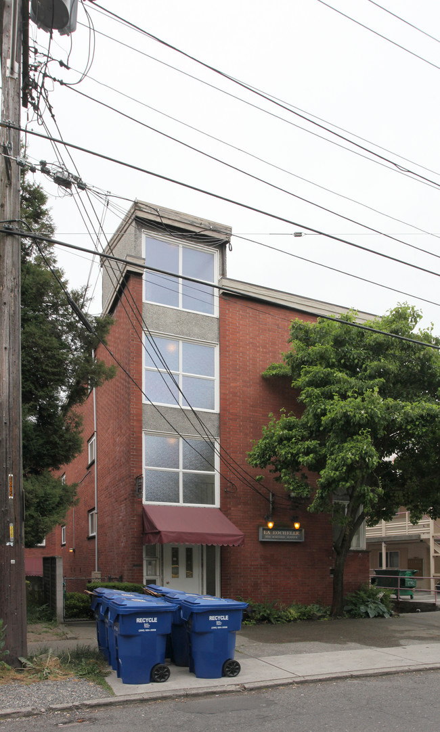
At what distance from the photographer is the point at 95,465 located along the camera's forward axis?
20344 mm

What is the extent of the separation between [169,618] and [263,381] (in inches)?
369

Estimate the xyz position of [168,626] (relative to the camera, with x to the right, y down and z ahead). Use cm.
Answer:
(-71, 361, 888)

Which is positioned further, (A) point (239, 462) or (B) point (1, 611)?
(A) point (239, 462)

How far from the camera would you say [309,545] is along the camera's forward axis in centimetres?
1712

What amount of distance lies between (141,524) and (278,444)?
3757 millimetres

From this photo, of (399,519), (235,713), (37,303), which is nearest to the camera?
(235,713)

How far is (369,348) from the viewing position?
15508 mm

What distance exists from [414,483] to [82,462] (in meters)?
12.5

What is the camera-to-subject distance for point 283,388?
58.4ft

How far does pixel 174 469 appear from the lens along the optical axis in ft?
52.9

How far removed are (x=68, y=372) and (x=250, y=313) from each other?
6261 millimetres

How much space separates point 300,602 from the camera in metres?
16.6

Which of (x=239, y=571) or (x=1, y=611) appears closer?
(x=1, y=611)

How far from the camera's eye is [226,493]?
53.7 ft

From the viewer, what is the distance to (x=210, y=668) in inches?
354

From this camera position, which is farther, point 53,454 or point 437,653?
point 53,454

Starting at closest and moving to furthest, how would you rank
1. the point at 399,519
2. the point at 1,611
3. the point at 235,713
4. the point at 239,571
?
the point at 235,713 → the point at 1,611 → the point at 239,571 → the point at 399,519

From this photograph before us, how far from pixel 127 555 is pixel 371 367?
727 cm

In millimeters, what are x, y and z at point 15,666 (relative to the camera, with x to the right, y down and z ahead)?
(-2769, 4073, 8695)

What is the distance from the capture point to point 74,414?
45.6 feet

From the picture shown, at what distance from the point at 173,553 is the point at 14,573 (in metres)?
7.47

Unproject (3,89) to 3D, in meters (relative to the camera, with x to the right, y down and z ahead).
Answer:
(-3.34, -4.26, 9.88)
